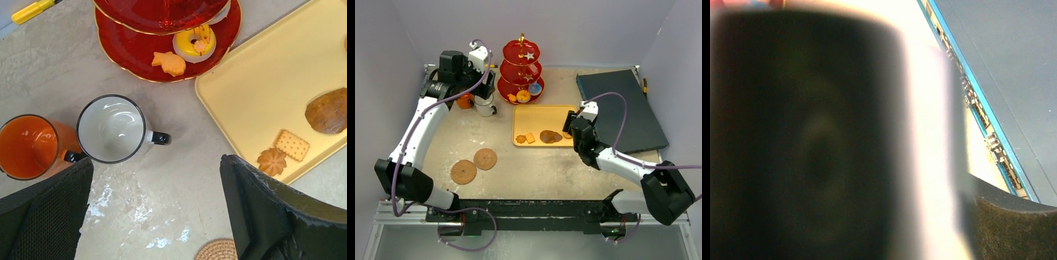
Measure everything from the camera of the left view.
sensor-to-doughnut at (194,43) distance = 41.4 cm
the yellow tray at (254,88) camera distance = 42.7 cm
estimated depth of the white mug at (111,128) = 42.1 cm
